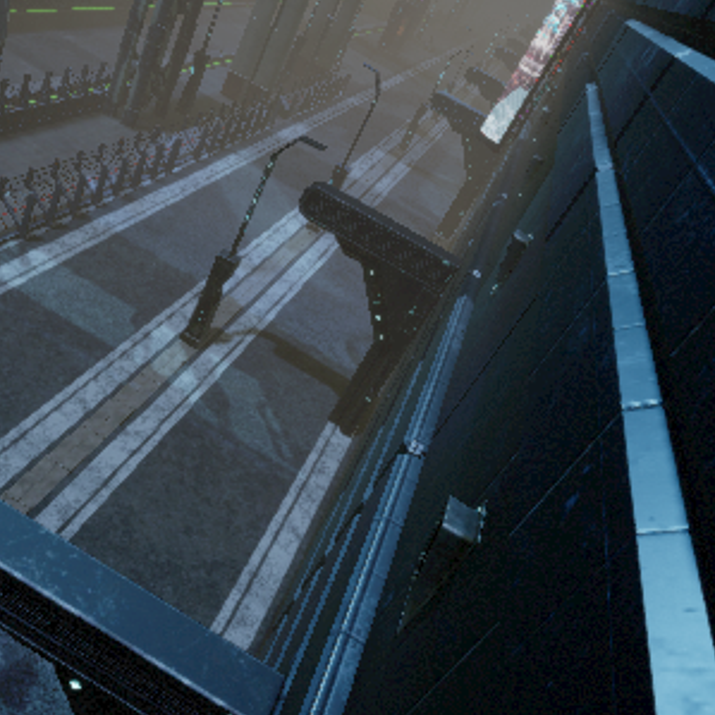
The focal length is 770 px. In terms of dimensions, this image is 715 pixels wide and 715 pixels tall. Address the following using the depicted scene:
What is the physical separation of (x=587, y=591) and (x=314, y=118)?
4078 centimetres

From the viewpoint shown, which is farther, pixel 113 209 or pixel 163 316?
pixel 113 209

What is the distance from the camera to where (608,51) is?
12351mm

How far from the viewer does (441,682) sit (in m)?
3.48

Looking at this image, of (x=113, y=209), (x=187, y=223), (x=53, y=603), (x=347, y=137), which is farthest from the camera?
(x=347, y=137)

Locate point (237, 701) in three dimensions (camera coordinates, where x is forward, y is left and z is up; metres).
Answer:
(5.72, 0.94, -2.71)

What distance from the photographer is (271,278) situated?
928 inches

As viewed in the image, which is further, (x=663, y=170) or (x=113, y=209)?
(x=113, y=209)

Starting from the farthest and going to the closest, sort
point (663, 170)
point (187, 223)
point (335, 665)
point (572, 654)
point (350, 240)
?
point (187, 223), point (350, 240), point (335, 665), point (663, 170), point (572, 654)

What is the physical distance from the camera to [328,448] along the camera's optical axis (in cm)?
1790

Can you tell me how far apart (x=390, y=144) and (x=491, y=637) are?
139 feet

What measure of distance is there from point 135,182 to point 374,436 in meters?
15.5

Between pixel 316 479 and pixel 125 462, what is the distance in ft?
14.4

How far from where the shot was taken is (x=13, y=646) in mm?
10158

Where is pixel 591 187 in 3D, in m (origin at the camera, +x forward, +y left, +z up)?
(6.32, -1.75, 1.27)

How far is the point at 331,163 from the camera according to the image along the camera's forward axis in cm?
3583

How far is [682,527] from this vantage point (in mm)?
2116

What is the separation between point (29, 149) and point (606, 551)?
959 inches

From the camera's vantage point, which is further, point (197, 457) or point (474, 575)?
point (197, 457)

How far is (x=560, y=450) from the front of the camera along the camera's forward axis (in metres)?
3.15

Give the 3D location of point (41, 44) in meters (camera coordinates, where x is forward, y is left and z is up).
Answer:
(34.30, 14.39, 14.05)

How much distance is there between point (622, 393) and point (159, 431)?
13.6 meters

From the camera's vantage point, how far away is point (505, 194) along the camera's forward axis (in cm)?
1889
